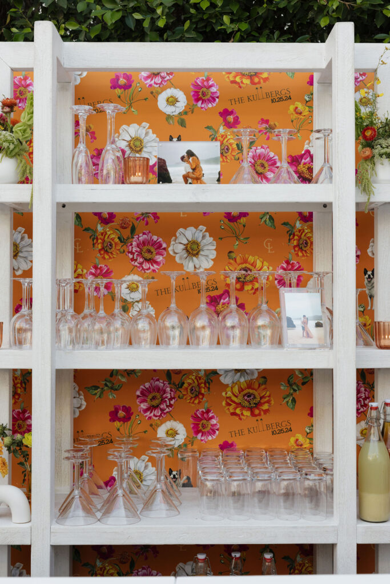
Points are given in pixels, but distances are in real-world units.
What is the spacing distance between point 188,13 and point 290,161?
2.54 feet

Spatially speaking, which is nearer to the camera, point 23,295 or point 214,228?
point 23,295

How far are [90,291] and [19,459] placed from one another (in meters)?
0.73

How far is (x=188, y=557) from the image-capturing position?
213 centimetres

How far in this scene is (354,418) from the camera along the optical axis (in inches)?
67.2

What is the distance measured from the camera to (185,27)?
7.66 ft

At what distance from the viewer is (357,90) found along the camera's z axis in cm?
217

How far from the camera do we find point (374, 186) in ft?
5.93

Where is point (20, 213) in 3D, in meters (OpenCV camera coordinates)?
(-0.63, -0.28, 2.15)

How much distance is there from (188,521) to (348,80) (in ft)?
4.43

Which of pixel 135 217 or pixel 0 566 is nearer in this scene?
pixel 0 566

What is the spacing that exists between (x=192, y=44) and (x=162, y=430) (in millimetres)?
1298

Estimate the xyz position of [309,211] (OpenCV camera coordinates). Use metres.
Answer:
(0.40, -0.28, 2.10)

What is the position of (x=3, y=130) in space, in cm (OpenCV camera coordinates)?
(-59, -50, 185)

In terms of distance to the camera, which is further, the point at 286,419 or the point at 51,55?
the point at 286,419

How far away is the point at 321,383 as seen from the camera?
2072 mm

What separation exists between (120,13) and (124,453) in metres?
1.62

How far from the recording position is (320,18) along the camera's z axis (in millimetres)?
2346

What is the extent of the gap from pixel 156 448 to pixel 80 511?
0.90 ft

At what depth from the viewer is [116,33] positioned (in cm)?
236

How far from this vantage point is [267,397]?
2.13 meters
